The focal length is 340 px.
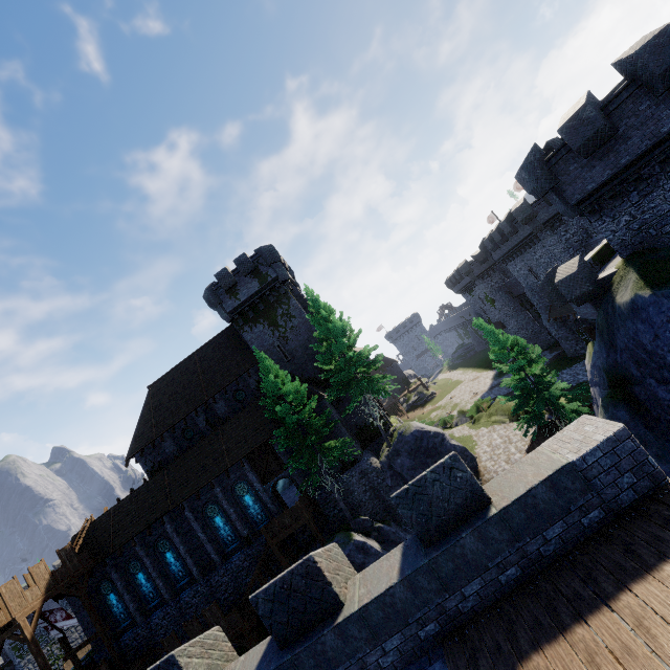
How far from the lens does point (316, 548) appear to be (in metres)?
24.8

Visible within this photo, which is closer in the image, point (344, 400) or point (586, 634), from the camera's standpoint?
point (586, 634)

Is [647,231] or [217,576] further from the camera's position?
[217,576]

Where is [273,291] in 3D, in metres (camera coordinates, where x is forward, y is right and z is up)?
(31.08, -5.68, 4.03)

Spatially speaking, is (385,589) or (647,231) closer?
(385,589)

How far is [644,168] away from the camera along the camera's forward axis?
46.7ft

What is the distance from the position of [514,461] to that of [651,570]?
76.3 feet

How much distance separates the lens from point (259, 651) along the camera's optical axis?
6039 mm

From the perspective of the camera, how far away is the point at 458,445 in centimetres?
2528

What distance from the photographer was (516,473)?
5.74 m

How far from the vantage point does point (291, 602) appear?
18.5 feet

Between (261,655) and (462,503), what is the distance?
4.45m

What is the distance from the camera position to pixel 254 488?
2684 cm

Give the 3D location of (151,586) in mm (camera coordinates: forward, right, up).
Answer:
(27188, -14911, -20433)

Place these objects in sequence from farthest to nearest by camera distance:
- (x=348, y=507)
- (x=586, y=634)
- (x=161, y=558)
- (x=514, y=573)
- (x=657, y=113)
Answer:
(x=161, y=558), (x=348, y=507), (x=657, y=113), (x=514, y=573), (x=586, y=634)

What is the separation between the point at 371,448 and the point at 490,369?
3762cm

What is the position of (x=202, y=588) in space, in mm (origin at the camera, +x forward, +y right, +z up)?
(26156, -10340, -19822)

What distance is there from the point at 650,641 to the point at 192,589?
31909 millimetres

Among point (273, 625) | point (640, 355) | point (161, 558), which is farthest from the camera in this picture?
point (161, 558)

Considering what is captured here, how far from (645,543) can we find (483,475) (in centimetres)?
2318

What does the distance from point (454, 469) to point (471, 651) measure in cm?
234

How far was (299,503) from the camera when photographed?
76.5 feet

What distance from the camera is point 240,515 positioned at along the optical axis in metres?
26.8
